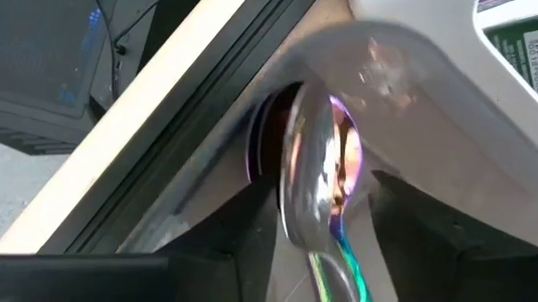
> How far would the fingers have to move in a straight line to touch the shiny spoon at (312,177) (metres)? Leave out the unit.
0.004
